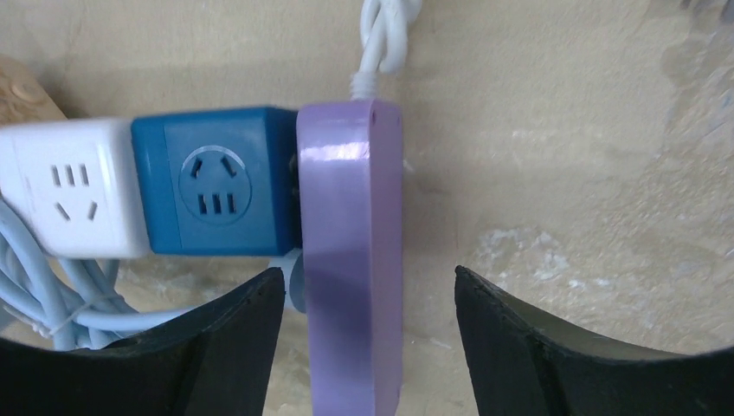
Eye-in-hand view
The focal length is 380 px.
Question: which way would the blue cube socket have to go, left or right, to be in the middle of the frame horizontally?
Answer: Right.

Question: Is the width of the blue cube socket small enough for fingers that open to 5 cm?
Answer: No.

Question: Going by the photo, to move the blue cube socket to where the purple power strip is, would you go right or left?
Answer: Right.

